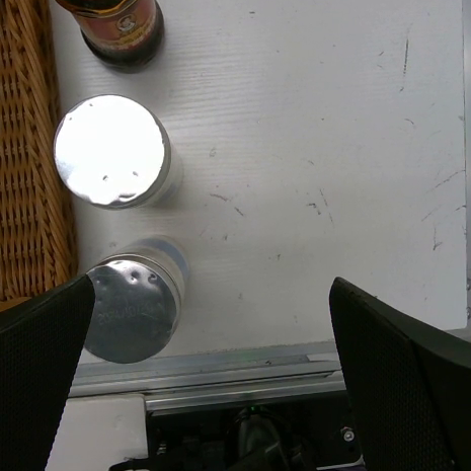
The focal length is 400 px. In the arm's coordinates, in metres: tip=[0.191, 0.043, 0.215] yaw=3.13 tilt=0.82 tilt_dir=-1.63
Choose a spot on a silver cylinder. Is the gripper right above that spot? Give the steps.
Silver cylinder: pixel (118, 160)
Where the gripper would land: (207, 243)
Error right in the image ~ -0.047 m
Error up in the image ~ 0.053 m
Image right, in the arm's axes = (cos(yaw), sin(yaw)) = (cos(3.13), sin(3.13)) = (-1.000, 0.012)
Image up, in the arm's axes = (-sin(yaw), cos(yaw)) = (-0.012, -1.000)
Move = error right * image right + error up * image up = -0.047 * (-1.000, 0.012) + 0.053 * (-0.012, -1.000) = (0.046, -0.054) m
New position = tip + move = (0.191, 0.043) + (0.046, -0.054) = (0.237, -0.011) m
Distance to move = sqrt(0.046**2 + (-0.054)**2) = 0.071 m
Lined up (within 0.02 m)? 0.071 >= 0.02, so no
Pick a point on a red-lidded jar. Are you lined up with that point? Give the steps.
Red-lidded jar: pixel (122, 23)
Where the gripper would land: (207, 243)
Error right in the image ~ -0.057 m
Error up in the image ~ 0.149 m
Image right, in the arm's axes = (cos(yaw), sin(yaw)) = (cos(3.13), sin(3.13)) = (-1.000, 0.012)
Image up, in the arm's axes = (-sin(yaw), cos(yaw)) = (-0.012, -1.000)
Move = error right * image right + error up * image up = -0.057 * (-1.000, 0.012) + 0.149 * (-0.012, -1.000) = (0.055, -0.150) m
New position = tip + move = (0.191, 0.043) + (0.055, -0.150) = (0.246, -0.107) m
Distance to move = sqrt(0.055**2 + (-0.150)**2) = 0.160 m
Lined up (within 0.02 m)? 0.160 >= 0.02, so no
